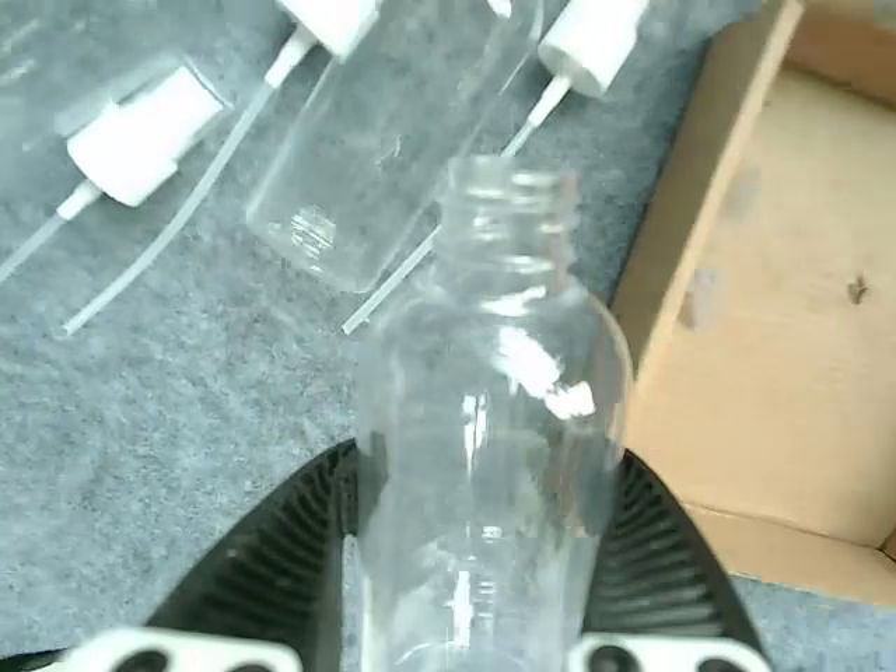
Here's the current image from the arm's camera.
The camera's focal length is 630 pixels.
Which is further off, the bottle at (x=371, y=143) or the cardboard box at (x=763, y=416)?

When the bottle at (x=371, y=143) and the cardboard box at (x=763, y=416) are compared by camera distance, the farther is the cardboard box.

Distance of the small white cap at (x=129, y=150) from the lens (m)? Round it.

The small white cap at (x=129, y=150) sits 0.17 m from the camera.

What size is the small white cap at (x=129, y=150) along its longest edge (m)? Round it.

The longest visible dimension of the small white cap at (x=129, y=150) is 0.04 m.

